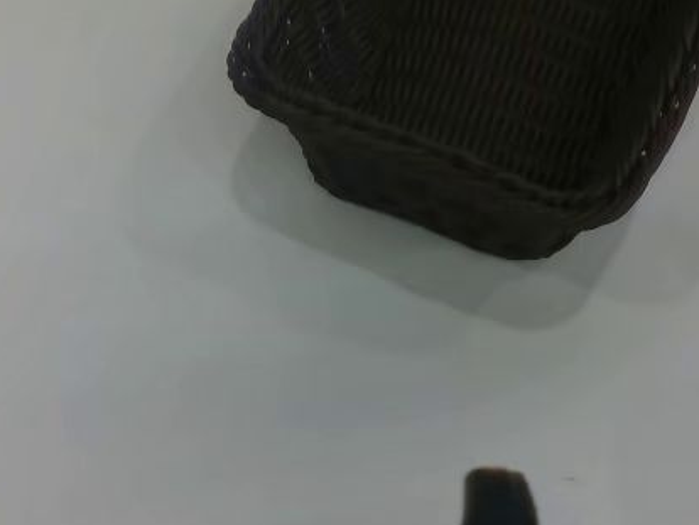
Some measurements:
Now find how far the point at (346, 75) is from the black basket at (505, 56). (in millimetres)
97 mm
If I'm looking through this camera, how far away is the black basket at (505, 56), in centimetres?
59.1 cm
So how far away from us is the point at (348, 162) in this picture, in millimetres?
499 mm
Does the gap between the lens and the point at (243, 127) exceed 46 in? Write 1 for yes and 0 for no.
0
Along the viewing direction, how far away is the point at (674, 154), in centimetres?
56.4 cm
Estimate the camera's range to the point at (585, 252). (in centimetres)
53.7 cm
